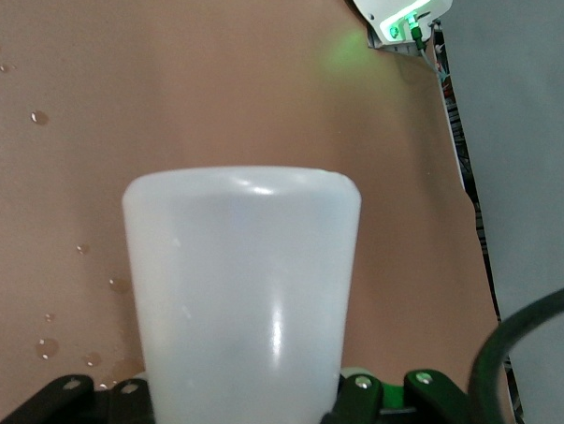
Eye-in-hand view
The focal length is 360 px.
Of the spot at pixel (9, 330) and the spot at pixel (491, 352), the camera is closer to the spot at pixel (491, 352).
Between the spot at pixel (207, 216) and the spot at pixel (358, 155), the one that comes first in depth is the spot at pixel (207, 216).
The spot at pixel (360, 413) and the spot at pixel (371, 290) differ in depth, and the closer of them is the spot at pixel (360, 413).
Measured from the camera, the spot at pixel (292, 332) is 9.5 cm away.
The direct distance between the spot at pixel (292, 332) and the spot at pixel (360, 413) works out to 3.0 cm.
